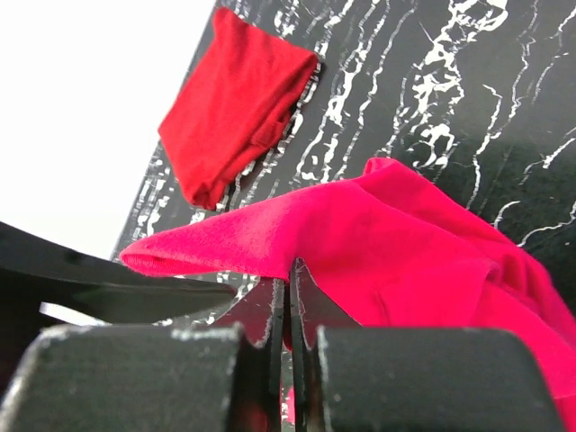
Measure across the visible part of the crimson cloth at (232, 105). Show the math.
Actual size ≈ 26.4 cm
Endpoints: (186, 198), (268, 34)
Size in the image = √((268 - 186)² + (198 - 34)²) = 183 px
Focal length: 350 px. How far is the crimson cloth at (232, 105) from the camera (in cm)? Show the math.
Depth = focal length · actual size / size in the image = 350 · 26.4 / 183 = 50.5 cm
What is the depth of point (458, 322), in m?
0.199
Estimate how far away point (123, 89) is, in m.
0.658
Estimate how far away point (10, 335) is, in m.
0.151
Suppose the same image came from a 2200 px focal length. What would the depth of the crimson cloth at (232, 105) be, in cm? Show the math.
Depth = focal length · actual size / size in the image = 2200 · 26.4 / 183 = 317.4 cm
